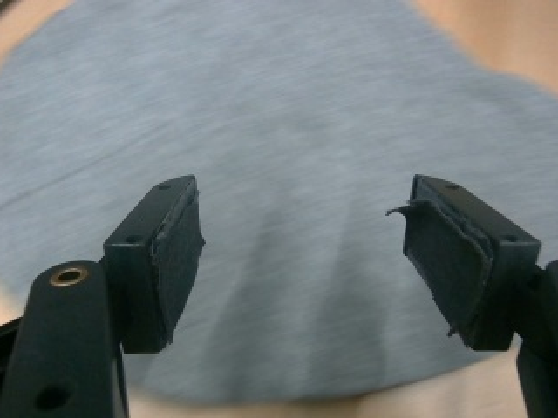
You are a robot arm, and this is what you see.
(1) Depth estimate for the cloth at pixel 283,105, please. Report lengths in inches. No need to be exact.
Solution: approximately 6 inches
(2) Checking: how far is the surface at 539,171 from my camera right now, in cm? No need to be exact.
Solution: approximately 16 centimeters
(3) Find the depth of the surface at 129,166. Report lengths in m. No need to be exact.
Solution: approximately 0.15 meters
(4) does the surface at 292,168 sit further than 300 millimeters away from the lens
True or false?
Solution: false
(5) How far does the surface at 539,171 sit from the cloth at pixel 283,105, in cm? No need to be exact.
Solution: approximately 11 centimeters
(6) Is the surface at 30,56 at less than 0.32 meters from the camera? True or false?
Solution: true
